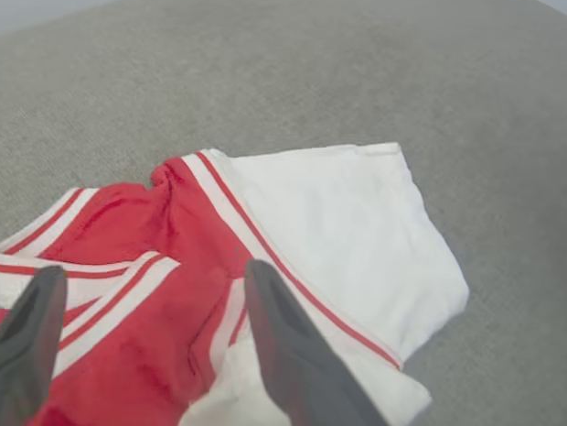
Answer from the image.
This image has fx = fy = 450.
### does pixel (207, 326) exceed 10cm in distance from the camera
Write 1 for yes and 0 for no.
1

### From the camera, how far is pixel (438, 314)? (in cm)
Its depth is about 24.1cm.

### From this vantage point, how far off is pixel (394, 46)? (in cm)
40.5cm or so.

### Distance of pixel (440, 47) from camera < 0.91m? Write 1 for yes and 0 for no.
1

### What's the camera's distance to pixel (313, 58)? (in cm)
36.9cm.

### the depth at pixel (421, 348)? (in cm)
Roughly 23.5cm.

